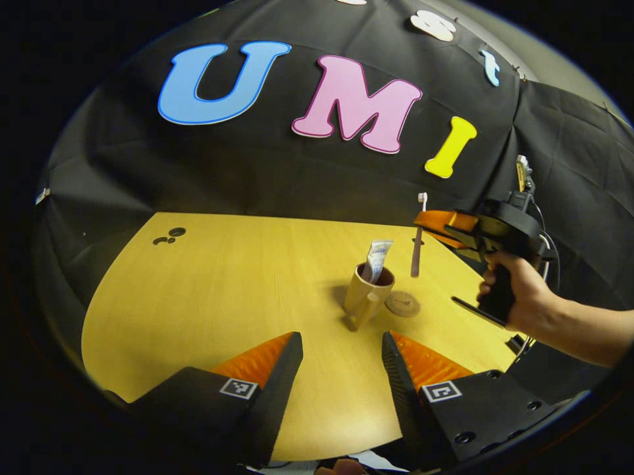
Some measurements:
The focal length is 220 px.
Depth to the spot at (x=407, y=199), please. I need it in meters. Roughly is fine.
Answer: 0.73 meters
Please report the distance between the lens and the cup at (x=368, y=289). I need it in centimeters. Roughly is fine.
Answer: 35 centimeters
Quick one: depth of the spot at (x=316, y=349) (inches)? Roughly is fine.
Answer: 12 inches
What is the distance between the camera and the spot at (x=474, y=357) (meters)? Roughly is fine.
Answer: 0.28 meters
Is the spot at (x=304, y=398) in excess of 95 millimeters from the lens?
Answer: yep
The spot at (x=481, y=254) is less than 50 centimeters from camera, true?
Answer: yep
